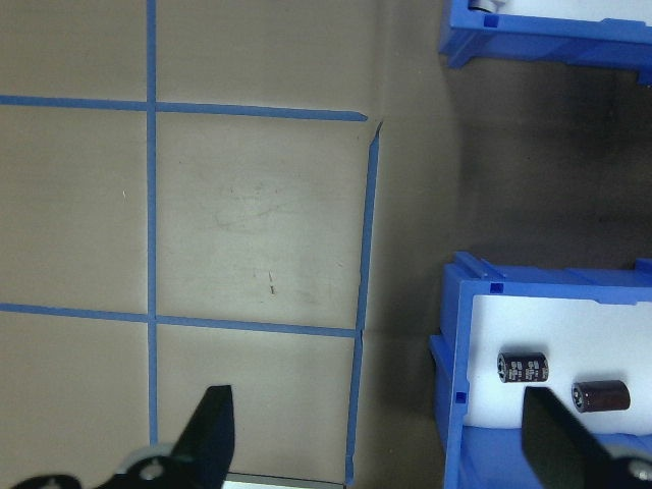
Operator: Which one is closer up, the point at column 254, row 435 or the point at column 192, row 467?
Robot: The point at column 192, row 467
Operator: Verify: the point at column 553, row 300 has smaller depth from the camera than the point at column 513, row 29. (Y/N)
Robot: N
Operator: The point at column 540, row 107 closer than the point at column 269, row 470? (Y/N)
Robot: Y
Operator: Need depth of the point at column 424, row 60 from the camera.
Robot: 0.482 m
